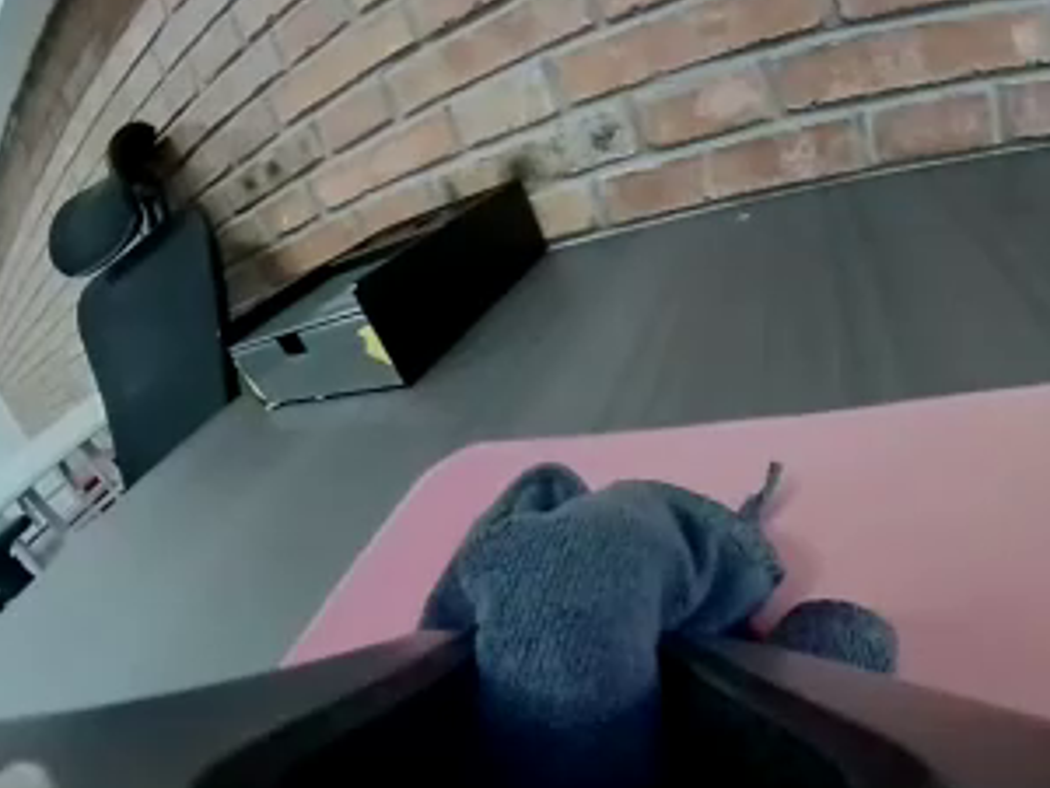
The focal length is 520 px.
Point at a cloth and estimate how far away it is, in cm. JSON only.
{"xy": [596, 593], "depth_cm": 9.4}
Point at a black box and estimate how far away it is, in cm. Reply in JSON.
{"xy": [379, 313], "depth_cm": 34.2}
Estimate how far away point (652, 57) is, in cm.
41.0
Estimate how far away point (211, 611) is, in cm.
20.9
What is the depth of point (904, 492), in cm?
13.8
